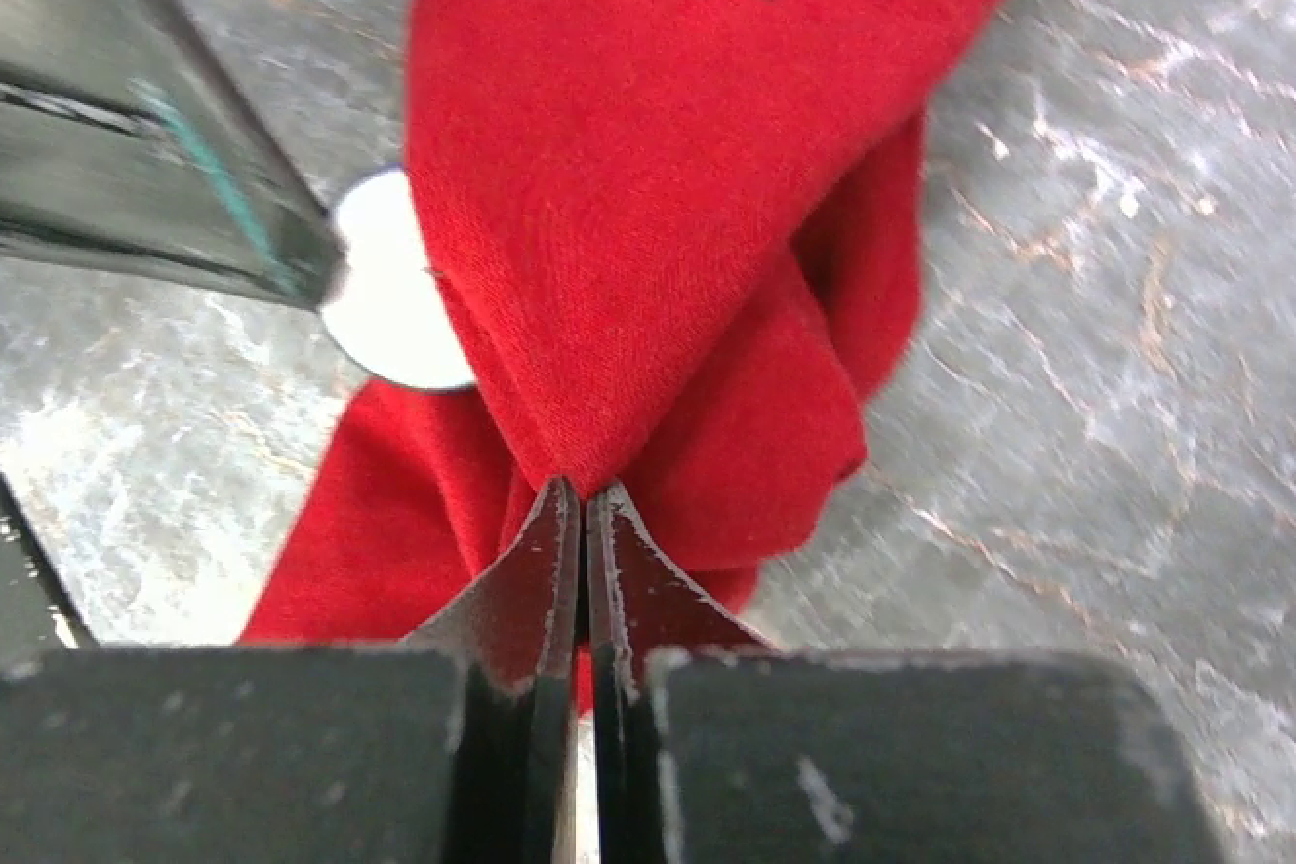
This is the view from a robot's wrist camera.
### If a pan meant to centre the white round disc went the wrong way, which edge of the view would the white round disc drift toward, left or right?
Left

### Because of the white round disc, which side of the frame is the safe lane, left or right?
Right

